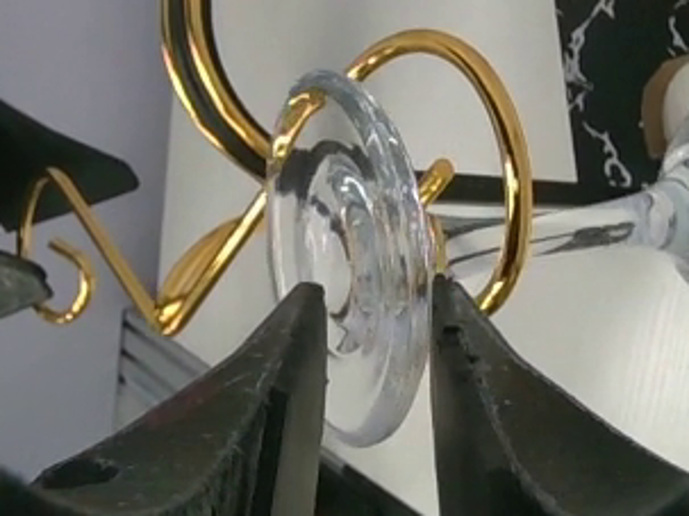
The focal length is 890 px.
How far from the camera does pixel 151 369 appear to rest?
89.1 centimetres

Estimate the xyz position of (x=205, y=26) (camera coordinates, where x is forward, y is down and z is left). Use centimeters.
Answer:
(24.9, -6.5, 3.9)

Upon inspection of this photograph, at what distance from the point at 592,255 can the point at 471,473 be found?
0.407 meters

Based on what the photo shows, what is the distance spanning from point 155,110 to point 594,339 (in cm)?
54.9

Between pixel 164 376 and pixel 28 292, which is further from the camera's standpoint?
pixel 164 376

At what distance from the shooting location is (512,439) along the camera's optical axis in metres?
0.084

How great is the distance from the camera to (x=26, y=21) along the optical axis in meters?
0.784

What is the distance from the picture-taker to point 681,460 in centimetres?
44.6

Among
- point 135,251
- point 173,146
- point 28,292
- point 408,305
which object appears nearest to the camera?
point 408,305

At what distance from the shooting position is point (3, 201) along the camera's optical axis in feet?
1.300

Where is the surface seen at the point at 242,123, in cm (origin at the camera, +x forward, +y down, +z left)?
(25.5, -3.8, 2.9)

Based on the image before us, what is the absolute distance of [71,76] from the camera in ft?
2.695

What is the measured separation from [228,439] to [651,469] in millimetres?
37

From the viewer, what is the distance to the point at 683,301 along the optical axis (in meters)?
0.437

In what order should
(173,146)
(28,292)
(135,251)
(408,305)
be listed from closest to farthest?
(408,305), (28,292), (173,146), (135,251)

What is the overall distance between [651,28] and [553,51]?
0.075 meters

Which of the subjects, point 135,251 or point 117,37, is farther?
point 135,251

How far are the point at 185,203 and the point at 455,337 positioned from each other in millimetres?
730

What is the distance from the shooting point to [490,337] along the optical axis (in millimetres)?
115

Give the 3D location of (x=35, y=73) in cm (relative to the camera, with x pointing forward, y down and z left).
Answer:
(80.1, -16.5, 27.6)

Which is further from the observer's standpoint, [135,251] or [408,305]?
[135,251]

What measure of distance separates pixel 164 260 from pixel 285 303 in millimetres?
751

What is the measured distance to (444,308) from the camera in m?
0.129
